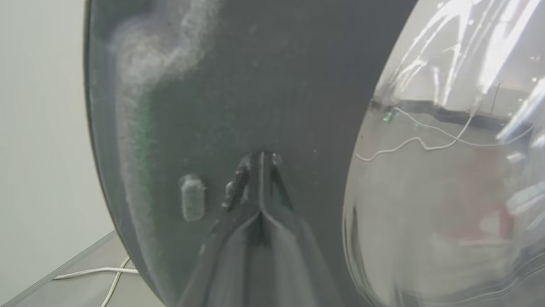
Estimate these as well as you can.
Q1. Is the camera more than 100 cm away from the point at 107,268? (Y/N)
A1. N.

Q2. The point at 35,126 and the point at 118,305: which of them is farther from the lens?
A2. The point at 118,305.

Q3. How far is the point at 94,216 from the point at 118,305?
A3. 22.7 cm.

